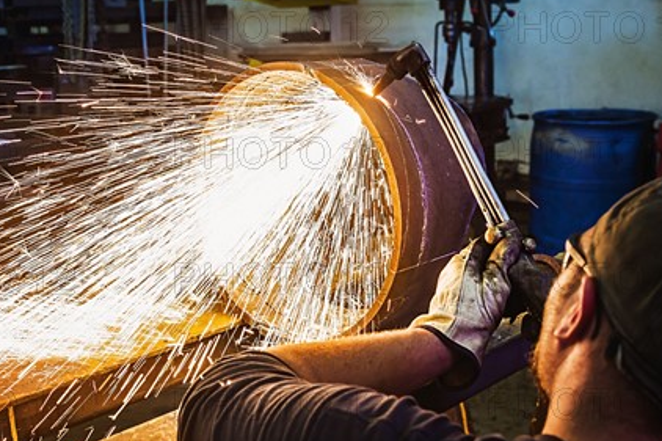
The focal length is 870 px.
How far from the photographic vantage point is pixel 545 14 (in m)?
6.45

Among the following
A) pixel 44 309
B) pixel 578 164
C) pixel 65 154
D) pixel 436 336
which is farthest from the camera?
pixel 578 164

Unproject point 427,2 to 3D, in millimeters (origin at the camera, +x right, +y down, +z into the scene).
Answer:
(781, -1766, 6982)

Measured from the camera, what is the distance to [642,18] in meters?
6.00

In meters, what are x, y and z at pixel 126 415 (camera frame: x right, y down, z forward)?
(-0.83, 0.78, 3.52)

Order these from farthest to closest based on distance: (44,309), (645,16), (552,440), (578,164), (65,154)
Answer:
(645,16) > (578,164) > (65,154) > (44,309) > (552,440)

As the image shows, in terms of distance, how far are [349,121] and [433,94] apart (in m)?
0.61

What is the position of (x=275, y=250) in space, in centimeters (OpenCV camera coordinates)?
(-16, 9, 253)

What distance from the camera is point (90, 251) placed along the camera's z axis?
2.67m

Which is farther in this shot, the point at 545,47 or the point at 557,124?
the point at 545,47

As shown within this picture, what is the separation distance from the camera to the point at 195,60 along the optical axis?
21.7ft

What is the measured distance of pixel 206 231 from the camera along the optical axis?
2489 mm

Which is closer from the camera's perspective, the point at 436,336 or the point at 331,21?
the point at 436,336

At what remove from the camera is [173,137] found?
2.80 meters

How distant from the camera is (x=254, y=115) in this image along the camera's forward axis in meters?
2.41

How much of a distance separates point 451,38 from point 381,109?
11.3 ft

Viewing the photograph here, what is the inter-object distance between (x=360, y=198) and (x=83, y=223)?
3.09 feet

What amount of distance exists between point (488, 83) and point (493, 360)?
3.71 m

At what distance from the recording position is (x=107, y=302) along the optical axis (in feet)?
7.80

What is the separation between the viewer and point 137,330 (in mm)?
2212

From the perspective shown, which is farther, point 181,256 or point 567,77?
point 567,77

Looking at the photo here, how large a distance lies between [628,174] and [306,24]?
358cm

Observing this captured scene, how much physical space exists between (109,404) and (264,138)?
86cm
